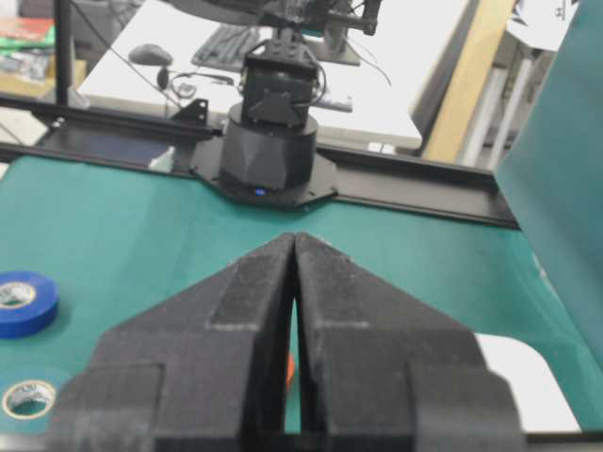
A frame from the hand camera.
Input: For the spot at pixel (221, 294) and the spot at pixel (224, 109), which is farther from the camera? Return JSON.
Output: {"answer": "spot at pixel (224, 109)"}
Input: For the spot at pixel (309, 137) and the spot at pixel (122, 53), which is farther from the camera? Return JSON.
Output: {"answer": "spot at pixel (122, 53)"}
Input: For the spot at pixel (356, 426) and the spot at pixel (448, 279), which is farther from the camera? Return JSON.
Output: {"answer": "spot at pixel (448, 279)"}
